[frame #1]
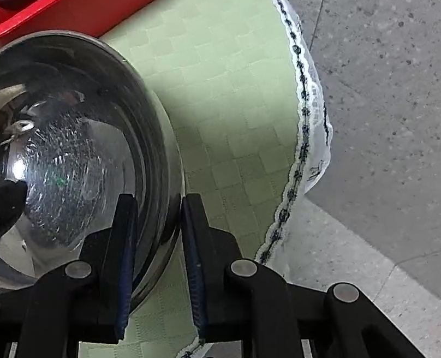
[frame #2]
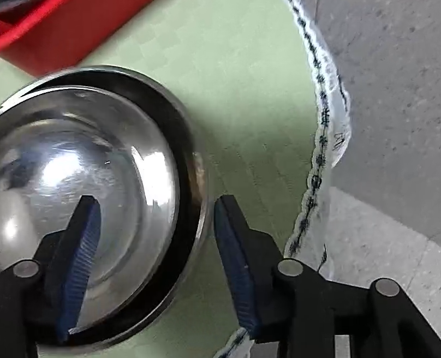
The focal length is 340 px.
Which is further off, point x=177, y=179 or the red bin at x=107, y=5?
red bin at x=107, y=5
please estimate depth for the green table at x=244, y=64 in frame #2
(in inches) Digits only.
8.9
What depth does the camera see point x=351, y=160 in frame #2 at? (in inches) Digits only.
36.1
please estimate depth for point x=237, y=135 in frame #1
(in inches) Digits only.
8.5
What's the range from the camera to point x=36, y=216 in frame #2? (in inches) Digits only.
5.7
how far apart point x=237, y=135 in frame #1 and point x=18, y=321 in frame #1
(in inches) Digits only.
6.9
